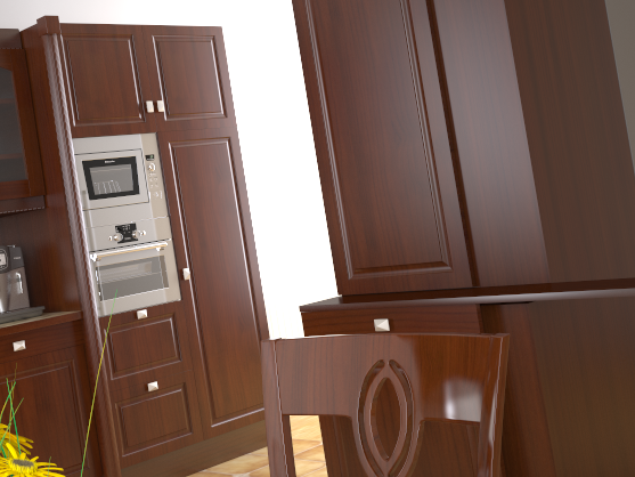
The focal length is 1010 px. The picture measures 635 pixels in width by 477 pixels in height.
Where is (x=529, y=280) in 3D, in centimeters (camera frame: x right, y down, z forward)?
(56, 11, 278)

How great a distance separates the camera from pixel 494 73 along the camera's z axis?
277 cm

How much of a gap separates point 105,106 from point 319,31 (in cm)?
149

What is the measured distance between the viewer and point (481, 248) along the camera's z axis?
287cm

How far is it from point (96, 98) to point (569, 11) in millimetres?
2117

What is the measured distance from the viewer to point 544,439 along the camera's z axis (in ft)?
8.77

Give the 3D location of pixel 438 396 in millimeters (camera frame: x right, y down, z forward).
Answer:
(124, 163, 1077)

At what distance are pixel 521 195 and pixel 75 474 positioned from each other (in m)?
2.24

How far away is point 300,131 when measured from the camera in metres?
6.04

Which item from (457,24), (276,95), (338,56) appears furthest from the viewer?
(276,95)

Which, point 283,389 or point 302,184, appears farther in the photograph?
point 302,184

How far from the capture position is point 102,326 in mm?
4185

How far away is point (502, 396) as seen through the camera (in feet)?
3.31

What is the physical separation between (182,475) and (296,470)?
1.71ft

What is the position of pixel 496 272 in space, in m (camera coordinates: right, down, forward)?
(0.49, 0.09, 2.85)

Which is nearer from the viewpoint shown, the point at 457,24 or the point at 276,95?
the point at 457,24

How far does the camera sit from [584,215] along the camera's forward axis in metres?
2.90

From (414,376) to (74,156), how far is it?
329 cm

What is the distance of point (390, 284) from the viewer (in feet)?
10.1

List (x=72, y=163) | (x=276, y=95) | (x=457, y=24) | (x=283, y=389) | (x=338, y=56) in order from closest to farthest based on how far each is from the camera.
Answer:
(x=283, y=389), (x=457, y=24), (x=338, y=56), (x=72, y=163), (x=276, y=95)

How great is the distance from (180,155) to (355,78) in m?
1.70

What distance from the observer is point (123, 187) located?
4343 mm

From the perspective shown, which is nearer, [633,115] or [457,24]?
[457,24]
